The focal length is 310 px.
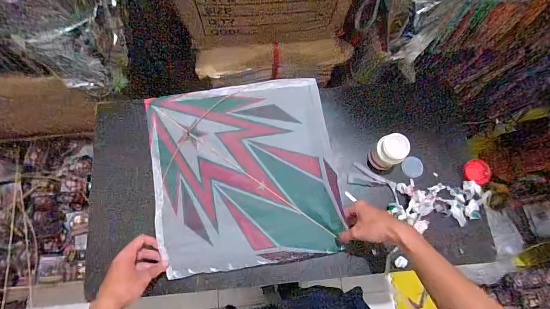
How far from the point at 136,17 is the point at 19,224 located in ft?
2.086

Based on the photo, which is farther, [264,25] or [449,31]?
[264,25]

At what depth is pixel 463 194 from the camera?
0.638 metres

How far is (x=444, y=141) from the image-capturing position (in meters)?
0.736

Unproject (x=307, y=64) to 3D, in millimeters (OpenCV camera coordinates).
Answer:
(90, -252, 865)

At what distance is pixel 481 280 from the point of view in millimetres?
1189

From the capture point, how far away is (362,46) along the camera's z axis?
78.3 cm

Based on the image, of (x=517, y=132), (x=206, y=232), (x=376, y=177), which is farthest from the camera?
(x=517, y=132)

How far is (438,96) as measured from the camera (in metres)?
0.747

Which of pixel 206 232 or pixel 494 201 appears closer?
pixel 206 232

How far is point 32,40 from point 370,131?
2.567 feet

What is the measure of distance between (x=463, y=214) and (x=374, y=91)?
0.368m

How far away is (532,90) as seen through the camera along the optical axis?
3.346 feet

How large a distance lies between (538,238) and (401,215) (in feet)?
2.871

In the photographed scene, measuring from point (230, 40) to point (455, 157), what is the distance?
24.10 inches

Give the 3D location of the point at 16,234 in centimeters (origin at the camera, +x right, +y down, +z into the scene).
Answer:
(-69.0, 21.4, 83.2)

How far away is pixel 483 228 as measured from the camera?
0.615 metres

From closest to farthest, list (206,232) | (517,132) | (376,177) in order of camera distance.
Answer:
(206,232) → (376,177) → (517,132)

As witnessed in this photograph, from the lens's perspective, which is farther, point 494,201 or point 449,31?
point 494,201

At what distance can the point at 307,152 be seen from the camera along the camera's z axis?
0.607 metres

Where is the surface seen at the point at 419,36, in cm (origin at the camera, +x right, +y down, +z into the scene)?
(31.7, -25.9, 68.3)

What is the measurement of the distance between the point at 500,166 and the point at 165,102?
121.2cm

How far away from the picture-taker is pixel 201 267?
57.3cm
